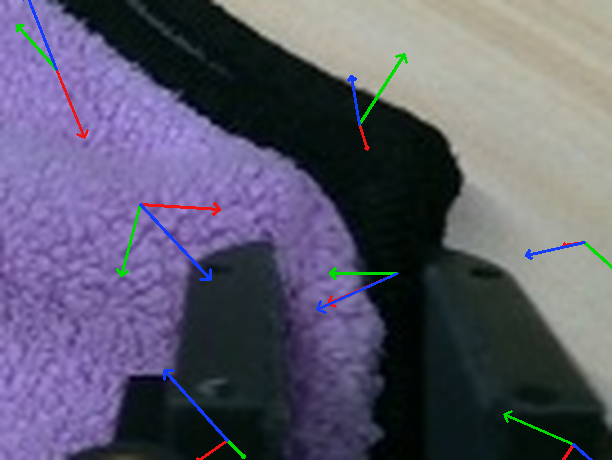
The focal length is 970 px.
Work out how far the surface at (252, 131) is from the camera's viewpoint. Looks like 11.3cm.
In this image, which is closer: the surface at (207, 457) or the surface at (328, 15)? Looks like the surface at (207, 457).
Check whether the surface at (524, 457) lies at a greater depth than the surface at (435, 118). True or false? False
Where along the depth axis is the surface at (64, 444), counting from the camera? I'd say 8.8cm.
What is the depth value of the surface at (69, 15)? Around 13.2cm.
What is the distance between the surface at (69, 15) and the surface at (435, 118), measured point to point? My estimate is 5.3cm.
